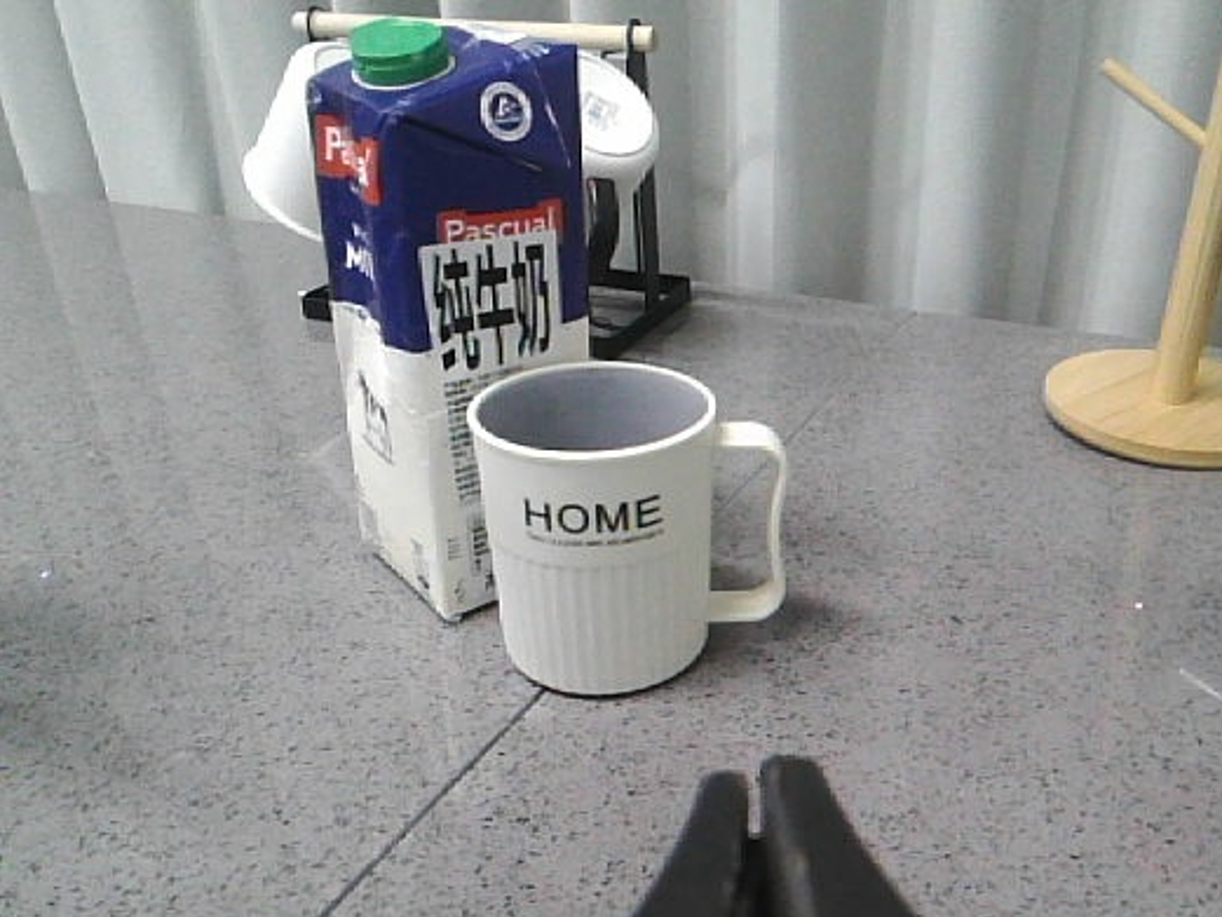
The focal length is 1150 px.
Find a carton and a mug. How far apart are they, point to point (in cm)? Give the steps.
Carton: pixel (444, 331), depth ≈ 38.8 cm
Mug: pixel (603, 531), depth ≈ 36.8 cm
Gap across the image ≈ 8.7 cm
Depth gap = 38.8 - 36.8 = 2.0 cm
Total distance = √(gap across the image² + depth gap²) = √(8.7² + 2.0²) = 8.9 cm
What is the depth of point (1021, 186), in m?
0.762
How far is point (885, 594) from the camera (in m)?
0.467
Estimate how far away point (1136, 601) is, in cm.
46.2
